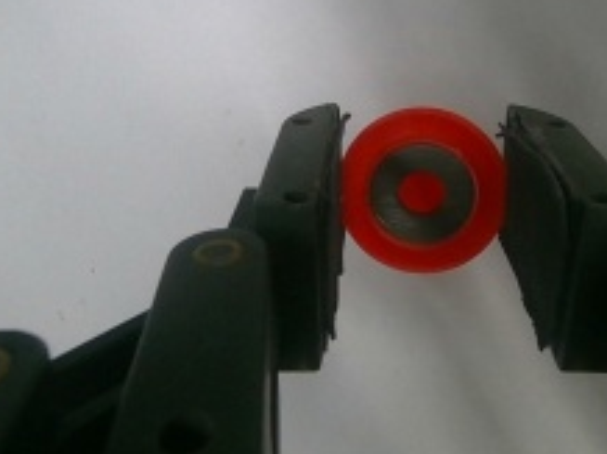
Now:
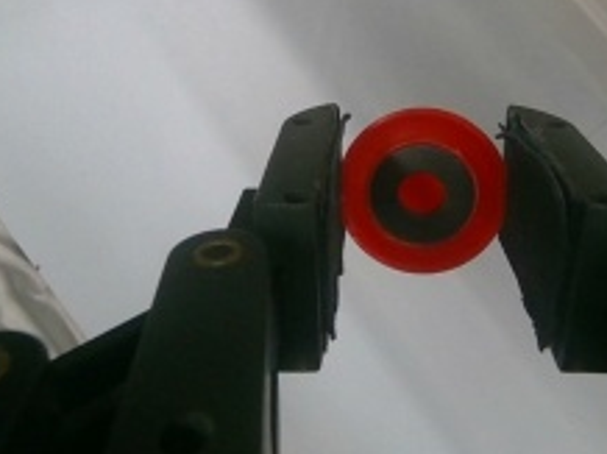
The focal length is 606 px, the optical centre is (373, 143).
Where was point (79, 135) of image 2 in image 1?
hidden
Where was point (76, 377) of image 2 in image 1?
on the gripper
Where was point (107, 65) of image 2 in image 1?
[71, 205]
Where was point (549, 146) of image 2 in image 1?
on the gripper
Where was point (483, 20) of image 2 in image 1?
out of view
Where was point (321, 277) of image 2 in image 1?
on the gripper
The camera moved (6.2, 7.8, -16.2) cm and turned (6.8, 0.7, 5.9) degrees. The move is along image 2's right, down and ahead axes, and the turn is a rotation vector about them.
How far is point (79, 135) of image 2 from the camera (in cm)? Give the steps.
In image 1: hidden, so can't triangulate
Depth ≈ 29.8 cm
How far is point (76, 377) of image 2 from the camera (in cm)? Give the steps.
In image 1: it moves with the camera, so can't triangulate
Depth ≈ 6.5 cm
